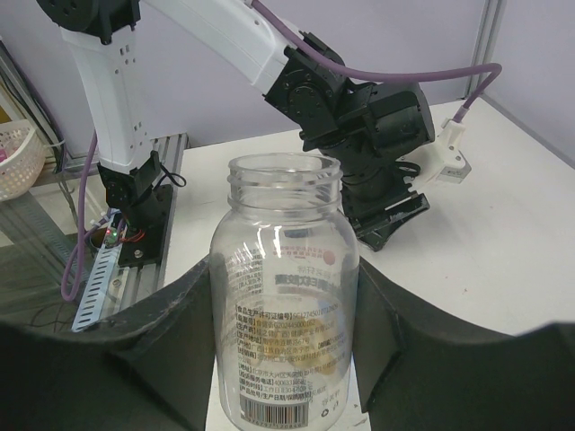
Input: Along the viewing direction, how far away is point (11, 255)? Report lengths in cm.
Output: That's 101.5 cm.
Input: Distance of point (243, 223) from the lens? Report lengths in cm.
Output: Around 10.8 cm.
Input: Between point (48, 215) and point (71, 92), which is further from where the shot was taken?
Output: Point (48, 215) is more distant.
Input: Tell me the distance from the viewpoint to point (173, 25). Report lengths in cm.
Output: About 70.1 cm.
